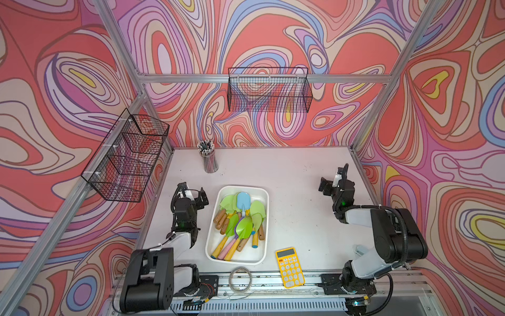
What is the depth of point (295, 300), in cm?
72.6
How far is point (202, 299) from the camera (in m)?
0.715
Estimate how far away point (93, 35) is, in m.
0.683
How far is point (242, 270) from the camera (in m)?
0.776
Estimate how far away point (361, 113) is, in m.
1.087
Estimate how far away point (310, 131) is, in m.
1.173
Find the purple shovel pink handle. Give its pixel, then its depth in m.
(222, 255), 0.800 m
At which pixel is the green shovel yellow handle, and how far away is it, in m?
(243, 229), 0.850 m
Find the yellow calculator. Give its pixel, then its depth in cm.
(292, 275), 77.1 cm
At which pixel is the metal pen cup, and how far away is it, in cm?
(206, 148), 97.3 cm
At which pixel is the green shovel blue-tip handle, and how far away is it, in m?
(257, 221), 0.900 m
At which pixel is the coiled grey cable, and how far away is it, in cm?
(231, 272), 76.5 cm
